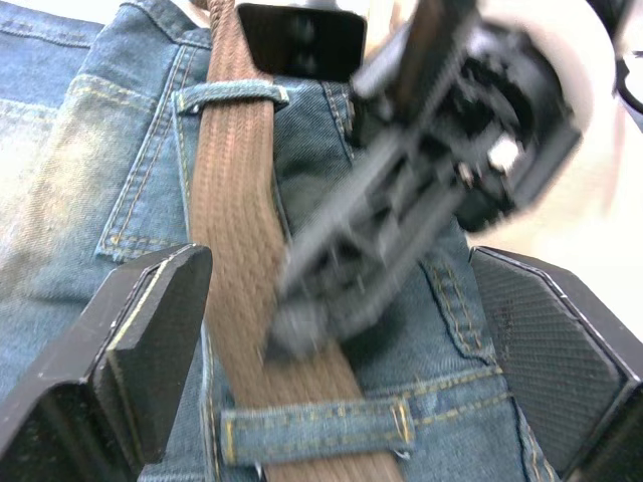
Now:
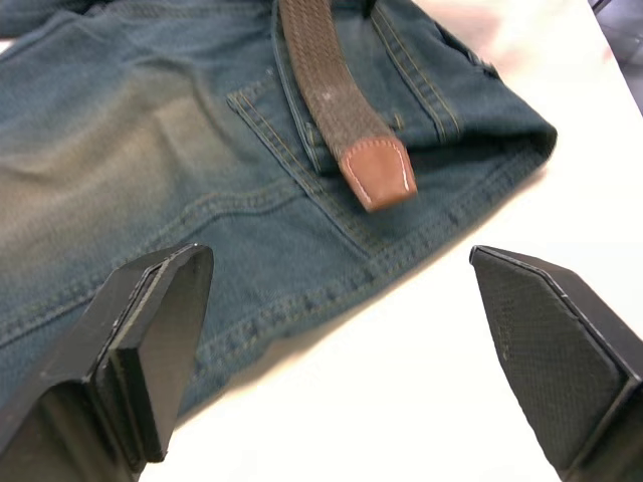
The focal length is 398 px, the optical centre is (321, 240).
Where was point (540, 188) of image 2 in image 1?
hidden
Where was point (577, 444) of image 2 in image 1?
on the gripper
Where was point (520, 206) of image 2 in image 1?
hidden
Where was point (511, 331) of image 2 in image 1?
on the gripper
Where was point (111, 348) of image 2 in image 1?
on the gripper
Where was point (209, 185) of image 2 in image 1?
hidden
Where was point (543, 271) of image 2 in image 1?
on the gripper
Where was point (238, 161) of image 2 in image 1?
hidden
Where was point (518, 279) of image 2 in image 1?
on the gripper
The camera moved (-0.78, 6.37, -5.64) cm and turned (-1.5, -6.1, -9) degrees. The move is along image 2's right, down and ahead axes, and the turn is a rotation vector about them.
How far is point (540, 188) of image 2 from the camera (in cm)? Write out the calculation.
In image 1: hidden, so can't triangulate
Estimated depth ≈ 23.6 cm
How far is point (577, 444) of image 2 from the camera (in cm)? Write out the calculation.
In image 1: it moves with the camera, so can't triangulate
Estimated depth ≈ 6.6 cm
